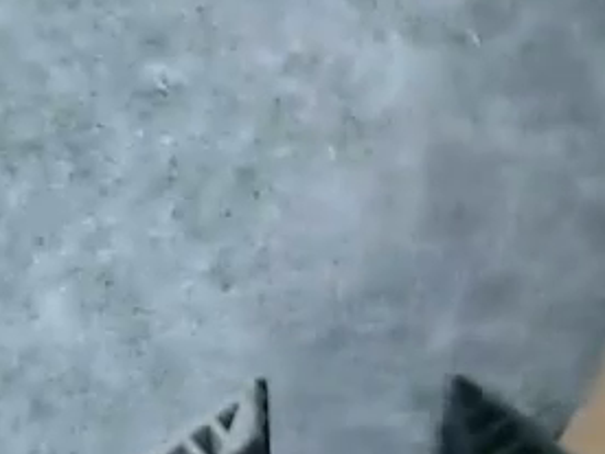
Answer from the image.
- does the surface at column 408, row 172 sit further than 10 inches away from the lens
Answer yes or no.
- no
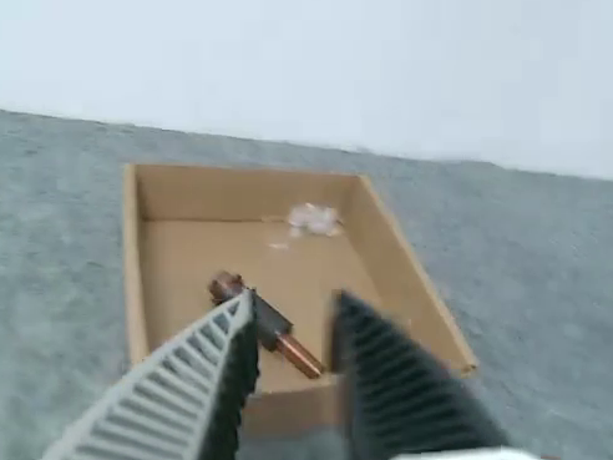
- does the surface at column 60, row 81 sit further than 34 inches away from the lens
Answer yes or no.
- no
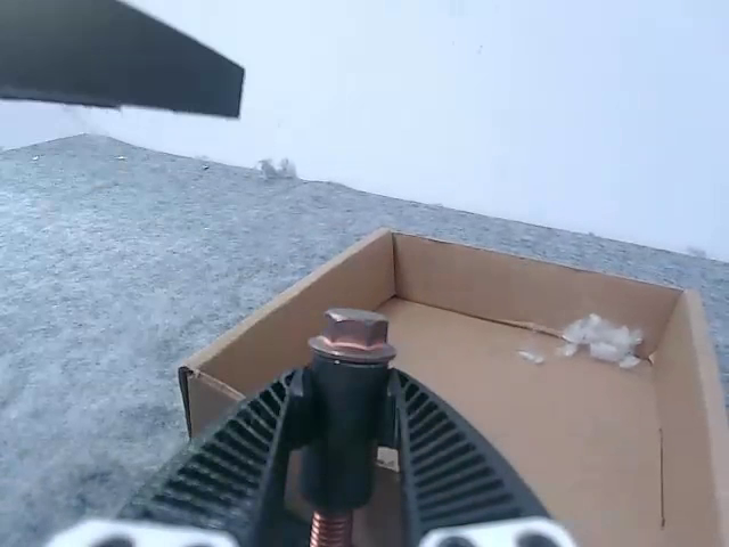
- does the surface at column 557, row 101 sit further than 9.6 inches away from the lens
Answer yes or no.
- yes
